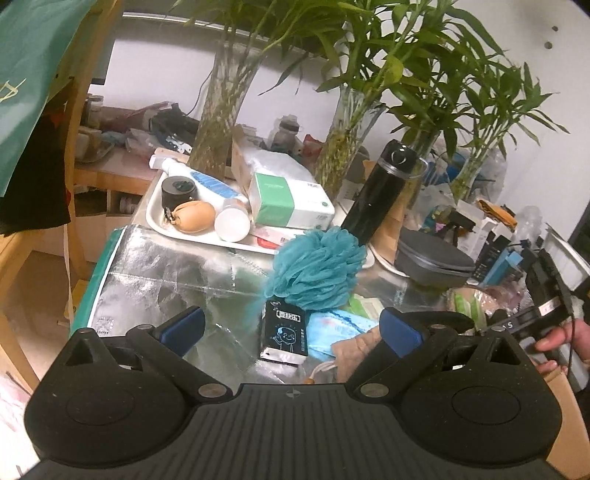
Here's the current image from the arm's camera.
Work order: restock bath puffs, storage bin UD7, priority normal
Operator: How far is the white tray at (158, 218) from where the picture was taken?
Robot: ~38.7 cm
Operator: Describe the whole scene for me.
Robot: A cluttered table holds a tray of small items, a teal mesh puff, a small black box and a black bottle, with leafy green plants in glass vases behind them. More odds and ends are piled up on the right, where part of a person's hand can be seen. A dark gripper with two blue pads reaches in from the bottom of the view.
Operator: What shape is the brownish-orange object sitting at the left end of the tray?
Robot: It is rounded and egg-like.
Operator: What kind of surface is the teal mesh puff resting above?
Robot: It is on a table covered with a shiny, silvery, foil-like sheet.
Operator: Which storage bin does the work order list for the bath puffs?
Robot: The work order lists storage bin UD7.
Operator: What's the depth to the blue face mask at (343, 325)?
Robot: ~34.3 cm
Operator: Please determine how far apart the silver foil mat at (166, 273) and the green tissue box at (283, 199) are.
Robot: ~20.8 cm
